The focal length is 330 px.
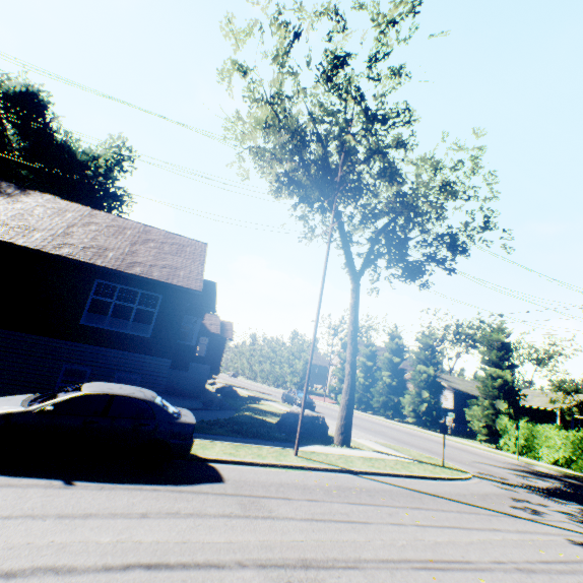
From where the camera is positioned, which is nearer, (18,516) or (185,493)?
(18,516)

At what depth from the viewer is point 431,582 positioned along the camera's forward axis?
510cm

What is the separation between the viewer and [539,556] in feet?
22.4

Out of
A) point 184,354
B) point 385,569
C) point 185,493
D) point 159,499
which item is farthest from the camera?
point 184,354

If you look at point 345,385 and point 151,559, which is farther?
point 345,385

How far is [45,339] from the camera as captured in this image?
13.8m

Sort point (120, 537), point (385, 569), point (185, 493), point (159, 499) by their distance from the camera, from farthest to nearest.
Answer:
point (185, 493) → point (159, 499) → point (385, 569) → point (120, 537)

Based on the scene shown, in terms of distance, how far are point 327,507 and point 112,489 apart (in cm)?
453

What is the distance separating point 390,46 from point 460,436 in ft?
116

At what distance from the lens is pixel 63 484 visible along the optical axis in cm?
629

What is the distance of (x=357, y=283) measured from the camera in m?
17.9

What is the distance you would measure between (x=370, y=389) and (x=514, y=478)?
27.2 m

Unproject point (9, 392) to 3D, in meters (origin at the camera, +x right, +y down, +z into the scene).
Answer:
(-11.03, 3.94, 13.10)

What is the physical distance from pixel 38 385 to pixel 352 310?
47.3 feet

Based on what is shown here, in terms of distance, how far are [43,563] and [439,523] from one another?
770cm

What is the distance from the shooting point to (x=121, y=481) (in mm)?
6901

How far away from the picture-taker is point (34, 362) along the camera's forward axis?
533 inches

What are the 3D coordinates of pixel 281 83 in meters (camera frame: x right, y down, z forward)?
(-0.47, -10.43, 16.05)

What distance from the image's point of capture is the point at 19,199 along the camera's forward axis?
681 inches

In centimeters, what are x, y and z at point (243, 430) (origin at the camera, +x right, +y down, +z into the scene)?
(-221, 639, 1526)

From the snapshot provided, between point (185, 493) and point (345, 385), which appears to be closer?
point (185, 493)

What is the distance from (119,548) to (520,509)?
11.4 meters

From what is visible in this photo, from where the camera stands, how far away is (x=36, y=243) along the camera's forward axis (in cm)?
1436
